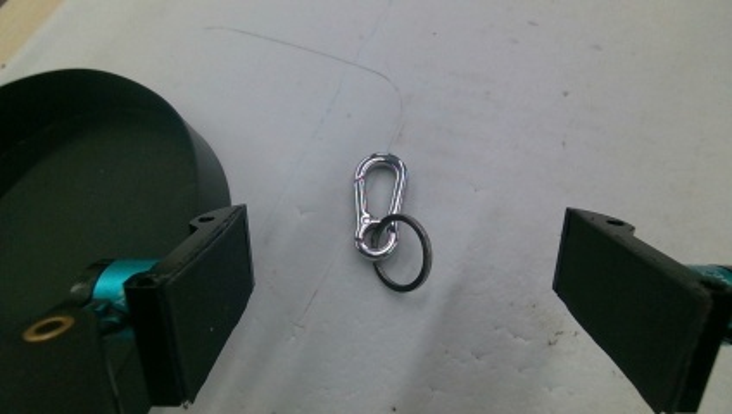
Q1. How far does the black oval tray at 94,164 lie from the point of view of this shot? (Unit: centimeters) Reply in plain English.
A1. The range from the camera to the black oval tray at 94,164 is 18.6 centimeters.

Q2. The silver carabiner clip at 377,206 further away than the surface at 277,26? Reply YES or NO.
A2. NO

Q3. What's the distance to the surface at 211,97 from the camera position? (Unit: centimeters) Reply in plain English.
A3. The camera depth at the surface at 211,97 is 19.7 centimeters.

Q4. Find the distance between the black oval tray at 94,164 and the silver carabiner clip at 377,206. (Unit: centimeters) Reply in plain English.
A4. Between the black oval tray at 94,164 and the silver carabiner clip at 377,206, the distance is 14.5 centimeters.

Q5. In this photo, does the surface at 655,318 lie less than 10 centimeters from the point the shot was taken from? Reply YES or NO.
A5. YES

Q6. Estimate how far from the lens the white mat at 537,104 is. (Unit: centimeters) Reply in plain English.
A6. Measured from the camera, the white mat at 537,104 is 17.3 centimeters away.

